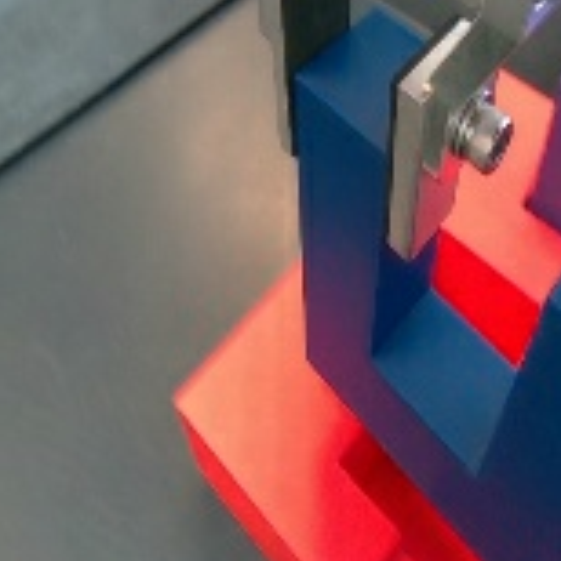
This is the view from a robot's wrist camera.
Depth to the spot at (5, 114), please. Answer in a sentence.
From where the picture was taken, the spot at (5, 114) is about 15.4 inches away.
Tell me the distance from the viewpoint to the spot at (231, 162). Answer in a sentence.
The camera's distance to the spot at (231, 162) comes out to 15.0 inches.
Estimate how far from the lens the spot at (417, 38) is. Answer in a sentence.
Relative to the camera, the spot at (417, 38) sits at a depth of 5.7 inches.
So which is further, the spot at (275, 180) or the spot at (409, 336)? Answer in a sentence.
Ranking the spot at (275, 180) and the spot at (409, 336) by depth, the farther comes out as the spot at (275, 180).
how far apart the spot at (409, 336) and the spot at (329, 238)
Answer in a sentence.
The real-world distance between the spot at (409, 336) and the spot at (329, 238) is approximately 1.6 inches.
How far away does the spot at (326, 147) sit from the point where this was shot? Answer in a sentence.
From where the picture was taken, the spot at (326, 147) is about 5.6 inches away.
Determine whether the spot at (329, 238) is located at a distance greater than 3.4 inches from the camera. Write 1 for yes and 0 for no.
1
